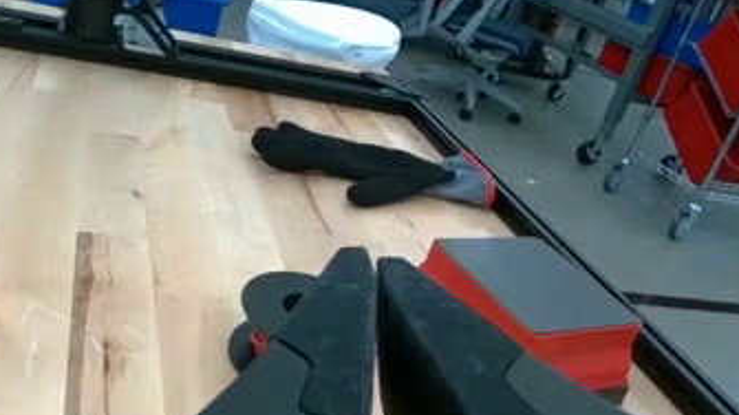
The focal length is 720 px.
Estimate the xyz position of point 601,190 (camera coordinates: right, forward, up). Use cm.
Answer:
(101.6, 326.3, 7.9)

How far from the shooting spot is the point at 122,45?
27.61 inches

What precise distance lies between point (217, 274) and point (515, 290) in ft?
0.58

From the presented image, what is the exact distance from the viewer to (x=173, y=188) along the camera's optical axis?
1.681 feet

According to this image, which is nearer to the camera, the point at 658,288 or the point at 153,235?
the point at 153,235

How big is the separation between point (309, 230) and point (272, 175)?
0.272ft

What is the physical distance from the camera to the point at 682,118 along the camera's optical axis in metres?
3.14

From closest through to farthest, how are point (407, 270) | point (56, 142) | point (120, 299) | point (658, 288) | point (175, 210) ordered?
point (407, 270) < point (120, 299) < point (175, 210) < point (56, 142) < point (658, 288)

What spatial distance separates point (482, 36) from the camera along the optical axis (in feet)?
12.19

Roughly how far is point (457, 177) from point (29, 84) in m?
0.39

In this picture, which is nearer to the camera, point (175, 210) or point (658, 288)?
point (175, 210)

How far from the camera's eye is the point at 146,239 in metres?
0.44

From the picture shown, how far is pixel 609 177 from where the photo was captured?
3.35 meters

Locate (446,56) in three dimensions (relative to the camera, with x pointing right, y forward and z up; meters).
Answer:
(0.463, 4.382, 0.929)

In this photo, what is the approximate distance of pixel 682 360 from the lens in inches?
18.86

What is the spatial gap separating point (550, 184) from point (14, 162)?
2870 millimetres

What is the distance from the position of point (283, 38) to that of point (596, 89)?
3.47 meters

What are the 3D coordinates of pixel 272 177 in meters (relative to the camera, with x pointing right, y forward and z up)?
(-0.080, 0.579, 0.025)

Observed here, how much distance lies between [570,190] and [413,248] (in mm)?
2726

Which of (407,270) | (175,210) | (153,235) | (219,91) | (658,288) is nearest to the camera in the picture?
(407,270)

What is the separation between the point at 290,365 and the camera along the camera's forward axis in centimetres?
7.0

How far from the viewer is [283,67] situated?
81.4 cm

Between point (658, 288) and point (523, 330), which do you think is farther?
point (658, 288)
